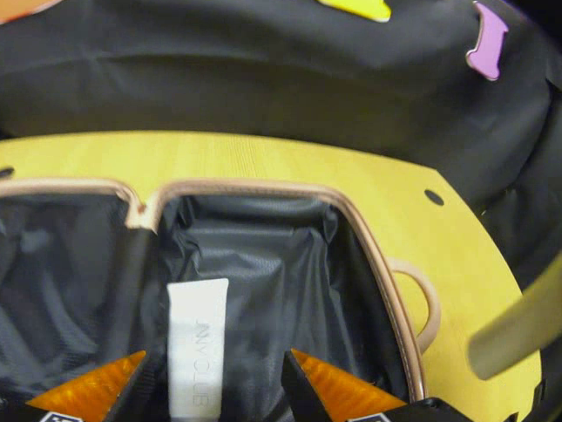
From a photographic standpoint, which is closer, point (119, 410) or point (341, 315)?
point (119, 410)

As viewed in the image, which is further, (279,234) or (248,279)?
(279,234)

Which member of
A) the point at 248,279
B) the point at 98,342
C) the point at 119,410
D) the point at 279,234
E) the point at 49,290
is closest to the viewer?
the point at 119,410

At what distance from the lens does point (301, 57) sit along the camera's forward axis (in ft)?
1.303

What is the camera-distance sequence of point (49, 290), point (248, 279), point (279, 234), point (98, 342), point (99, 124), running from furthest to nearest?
point (99, 124), point (279, 234), point (248, 279), point (49, 290), point (98, 342)

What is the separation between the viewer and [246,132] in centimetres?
49.8

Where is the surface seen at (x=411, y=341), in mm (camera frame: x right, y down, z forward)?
(119, 118, 193)

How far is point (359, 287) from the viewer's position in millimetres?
255

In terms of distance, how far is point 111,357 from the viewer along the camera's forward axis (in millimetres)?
129

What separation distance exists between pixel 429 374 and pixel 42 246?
1.489ft

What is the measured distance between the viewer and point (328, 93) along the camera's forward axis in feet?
1.511

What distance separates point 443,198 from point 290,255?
1.508 feet

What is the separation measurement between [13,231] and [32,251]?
0.048 m

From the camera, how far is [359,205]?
43.3 centimetres

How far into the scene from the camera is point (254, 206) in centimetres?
29.6

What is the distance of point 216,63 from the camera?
37.9 centimetres

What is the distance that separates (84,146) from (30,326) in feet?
1.213

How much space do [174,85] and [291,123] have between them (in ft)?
0.734

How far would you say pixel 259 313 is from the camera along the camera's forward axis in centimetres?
23.9

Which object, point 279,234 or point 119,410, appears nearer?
point 119,410

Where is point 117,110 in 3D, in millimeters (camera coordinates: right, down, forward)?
(-270, -212, 391)

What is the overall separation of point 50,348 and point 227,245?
21.0cm

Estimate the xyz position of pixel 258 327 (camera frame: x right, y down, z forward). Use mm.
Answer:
(-17, 118, 228)
